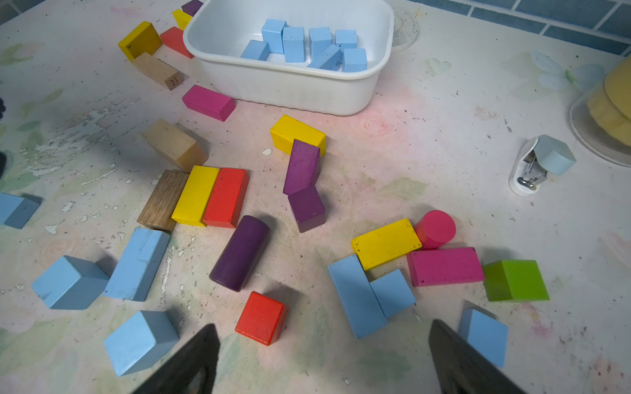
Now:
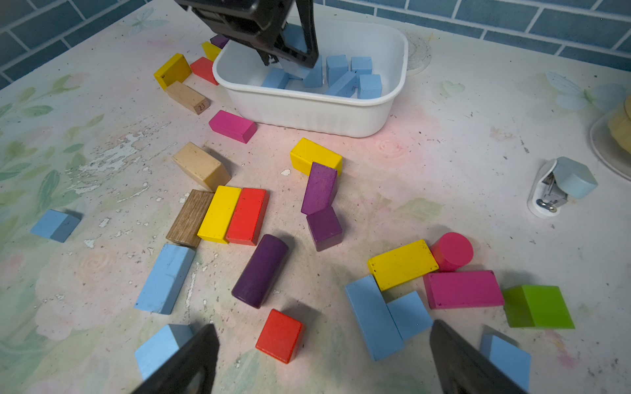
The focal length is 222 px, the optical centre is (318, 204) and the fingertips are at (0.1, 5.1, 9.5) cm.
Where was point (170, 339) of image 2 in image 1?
[142, 326]
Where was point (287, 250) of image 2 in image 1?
[268, 231]
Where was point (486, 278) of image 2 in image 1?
[468, 254]
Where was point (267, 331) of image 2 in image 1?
[247, 314]
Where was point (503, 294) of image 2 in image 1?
[483, 269]
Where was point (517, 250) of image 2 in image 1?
[498, 227]
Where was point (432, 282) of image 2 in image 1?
[415, 260]
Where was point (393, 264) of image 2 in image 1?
[376, 243]
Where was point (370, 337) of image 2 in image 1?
[354, 316]
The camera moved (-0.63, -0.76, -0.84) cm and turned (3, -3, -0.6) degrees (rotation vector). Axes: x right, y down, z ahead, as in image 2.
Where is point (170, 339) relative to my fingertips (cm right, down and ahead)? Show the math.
Match in image 1: (142, 326)
Lens distortion: small
Without the rotation = (142, 326) rotated by (-3, 3, 0.6) degrees = (154, 335)
Parallax in x = 154 − 170 = -16 px
Pixels from centre = 154 − 318 = -164 px
Depth = (focal length × move right − pixels from centre × move ahead) / parallax = (222 × (-0.63) − (-164) × (-0.84)) / (-16) = (-139.86 − 137.76) / (-16) = -277.62 / (-16) = 17.4 cm
Right of the camera ≈ -11.7 cm
Down from the camera ≈ 9.9 cm
Offset = (right, down, depth) − fingertips = (-11.7, 9.9, 17.4) − (0.1, 5.1, 9.5) = (-11.8, 4.8, 7.9) cm
Between the fingers? no
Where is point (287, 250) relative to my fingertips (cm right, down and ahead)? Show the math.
Match in image 1: (268, 231)
Lens distortion: small
Without the rotation = (268, 231) rotated by (-3, 3, 0.6) degrees = (279, 242)
Parallax in x = 279 − 287 = -8 px, too small to triangulate
Depth ≈ 22.1 cm
Right of the camera ≈ -3.1 cm
Down from the camera ≈ 4.2 cm
Offset = (right, down, depth) − fingertips = (-3.1, 4.2, 22.1) − (0.1, 5.1, 9.5) = (-3.2, -0.9, 12.6) cm
Between the fingers? no
